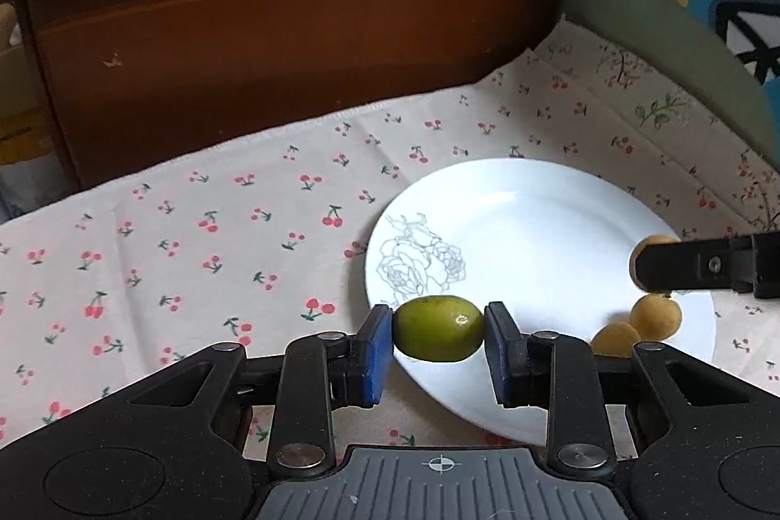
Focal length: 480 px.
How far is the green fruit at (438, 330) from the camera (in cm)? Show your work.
Real span ≈ 2.1 cm
Opposite edges: (438, 296), (438, 362)
Apparent span = 362 - 296 = 66 px
Depth = focal length · real span / apparent span = 480 · 2.1 / 66 = 15.3 cm
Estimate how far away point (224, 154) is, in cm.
31.4
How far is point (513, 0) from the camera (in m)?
0.40
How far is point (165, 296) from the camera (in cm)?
22.6
